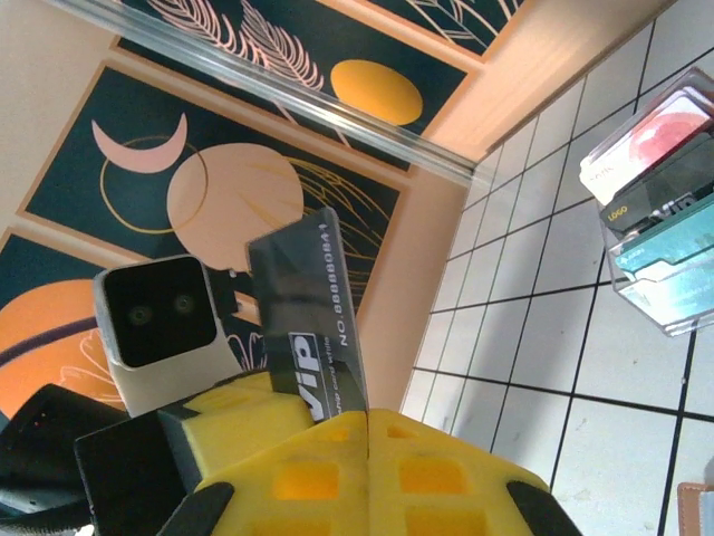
Operator: What's the range from the camera to the surface at (35, 50)?
(A) 79.2 cm
(B) 154.8 cm
Robot: A
Operator: Is the surface at (482, 264) in excess of 30 cm from the lens?
(A) No
(B) Yes
Robot: B
Operator: Quick sanity check: the surface at (167, 214) more than 30 cm out from the camera?
(A) Yes
(B) No
Robot: A
Operator: Need to know if the surface at (210, 441) is further from the camera than the surface at (638, 394).
(A) Yes
(B) No
Robot: B
Operator: The surface at (614, 501) or the surface at (213, 467), farther from camera?
(A) the surface at (213, 467)
(B) the surface at (614, 501)
Robot: B
